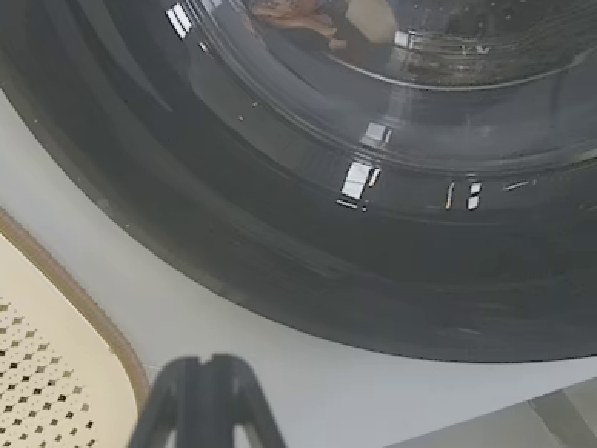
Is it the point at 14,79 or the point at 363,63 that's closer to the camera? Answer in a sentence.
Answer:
From the camera's viewpoint, the closer of the point at 14,79 and the point at 363,63 is the point at 14,79.
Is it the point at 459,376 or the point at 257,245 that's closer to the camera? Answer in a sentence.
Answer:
From the camera's viewpoint, the closer of the point at 459,376 and the point at 257,245 is the point at 257,245.
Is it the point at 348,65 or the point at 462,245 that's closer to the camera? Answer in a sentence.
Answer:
From the camera's viewpoint, the closer of the point at 348,65 and the point at 462,245 is the point at 462,245.
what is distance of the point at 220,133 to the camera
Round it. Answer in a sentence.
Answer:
The point at 220,133 appears at a camera distance of 36 cm.
